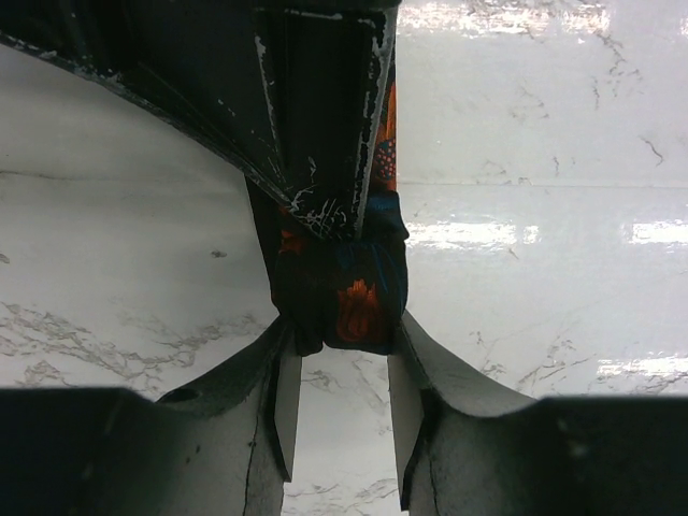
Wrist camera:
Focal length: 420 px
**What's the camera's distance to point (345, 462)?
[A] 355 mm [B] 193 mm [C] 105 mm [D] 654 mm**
[B] 193 mm

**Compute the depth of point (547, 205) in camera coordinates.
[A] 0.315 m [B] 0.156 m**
[B] 0.156 m

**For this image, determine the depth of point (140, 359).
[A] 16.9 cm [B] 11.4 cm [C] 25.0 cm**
[A] 16.9 cm

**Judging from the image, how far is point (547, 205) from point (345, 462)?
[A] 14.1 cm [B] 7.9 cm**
[A] 14.1 cm

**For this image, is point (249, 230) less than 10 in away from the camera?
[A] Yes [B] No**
[A] Yes

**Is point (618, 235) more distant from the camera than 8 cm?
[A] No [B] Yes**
[B] Yes

